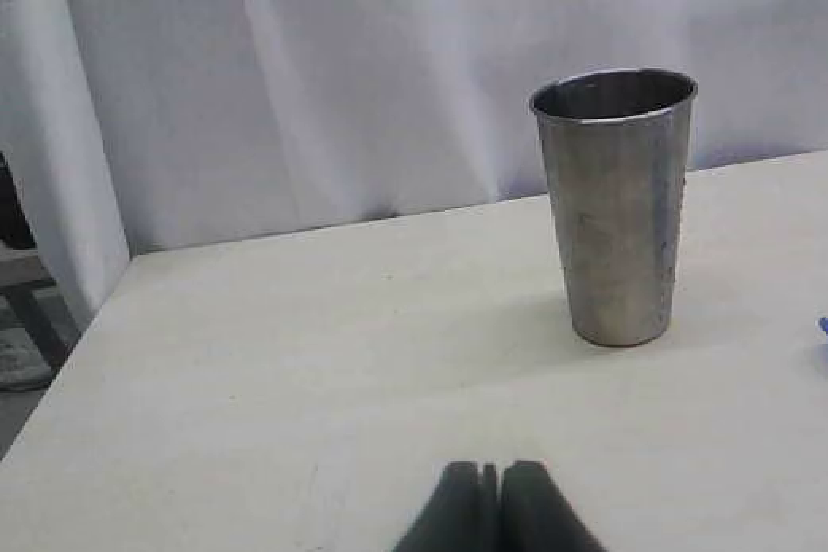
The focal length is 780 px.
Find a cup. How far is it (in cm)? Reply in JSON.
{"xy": [612, 128], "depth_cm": 38.1}
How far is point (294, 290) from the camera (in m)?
0.586
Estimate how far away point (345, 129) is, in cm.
63.0
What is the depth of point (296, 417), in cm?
45.4
